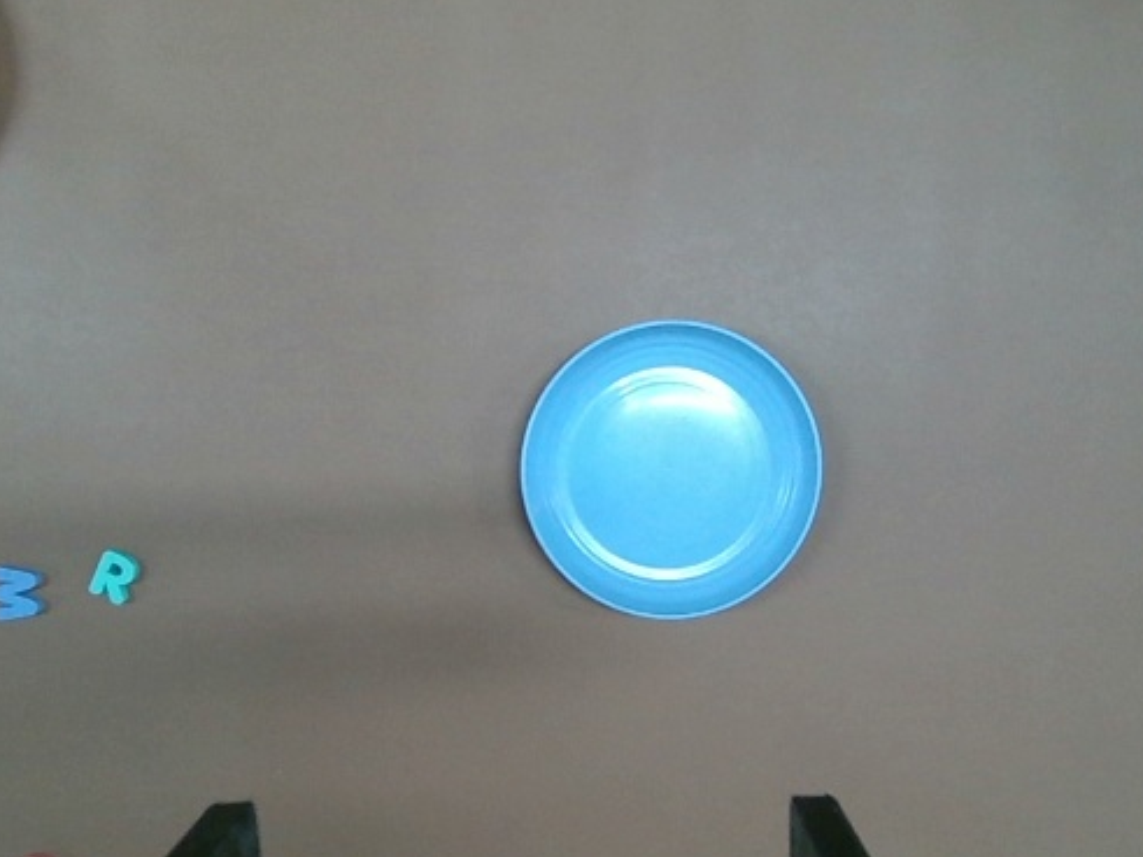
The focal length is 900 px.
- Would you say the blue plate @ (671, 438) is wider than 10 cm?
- yes
